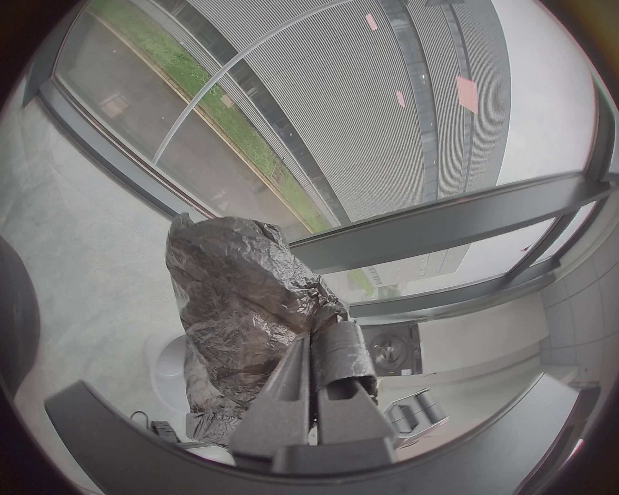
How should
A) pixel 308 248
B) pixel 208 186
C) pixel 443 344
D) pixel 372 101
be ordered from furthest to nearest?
pixel 443 344, pixel 308 248, pixel 208 186, pixel 372 101

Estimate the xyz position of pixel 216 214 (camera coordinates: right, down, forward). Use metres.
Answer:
(-0.400, -0.148, 0.658)

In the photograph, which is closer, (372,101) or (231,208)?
(372,101)

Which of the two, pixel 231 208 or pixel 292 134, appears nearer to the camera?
pixel 292 134

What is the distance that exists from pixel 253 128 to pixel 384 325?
206.8 centimetres

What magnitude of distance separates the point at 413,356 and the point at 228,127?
2222mm

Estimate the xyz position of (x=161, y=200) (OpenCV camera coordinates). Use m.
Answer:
(-0.505, -0.164, 0.445)

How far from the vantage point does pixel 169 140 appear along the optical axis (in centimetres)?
34.5

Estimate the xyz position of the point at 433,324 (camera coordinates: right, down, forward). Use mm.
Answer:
(1378, 829, 1475)

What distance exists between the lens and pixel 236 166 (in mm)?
447

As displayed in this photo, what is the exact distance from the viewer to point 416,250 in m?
0.516

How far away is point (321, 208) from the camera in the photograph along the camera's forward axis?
23.71 inches

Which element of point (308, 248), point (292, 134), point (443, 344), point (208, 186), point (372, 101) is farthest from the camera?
point (443, 344)

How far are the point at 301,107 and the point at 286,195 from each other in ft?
0.944

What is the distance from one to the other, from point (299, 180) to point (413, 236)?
0.438 metres

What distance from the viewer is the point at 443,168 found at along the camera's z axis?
46.2 cm

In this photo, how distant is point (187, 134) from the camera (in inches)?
13.35

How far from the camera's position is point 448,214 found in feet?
1.819

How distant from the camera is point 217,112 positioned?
0.300 m

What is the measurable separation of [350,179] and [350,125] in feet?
0.547

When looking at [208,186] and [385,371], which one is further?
[385,371]

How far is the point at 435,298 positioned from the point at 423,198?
156.9 centimetres

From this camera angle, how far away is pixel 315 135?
14.25 inches
